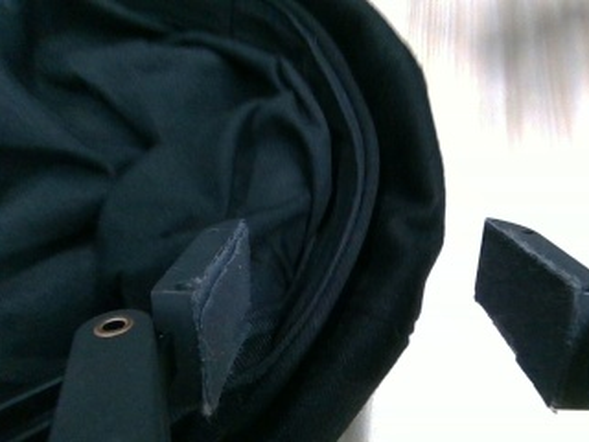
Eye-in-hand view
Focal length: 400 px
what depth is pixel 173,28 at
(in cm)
about 15.9 centimetres
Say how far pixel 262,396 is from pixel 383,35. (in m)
about 0.118 metres
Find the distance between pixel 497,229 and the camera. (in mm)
about 87 millimetres
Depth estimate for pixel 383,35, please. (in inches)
about 5.3 inches
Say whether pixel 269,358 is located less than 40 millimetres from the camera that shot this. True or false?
false
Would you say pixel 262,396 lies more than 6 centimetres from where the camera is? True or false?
true
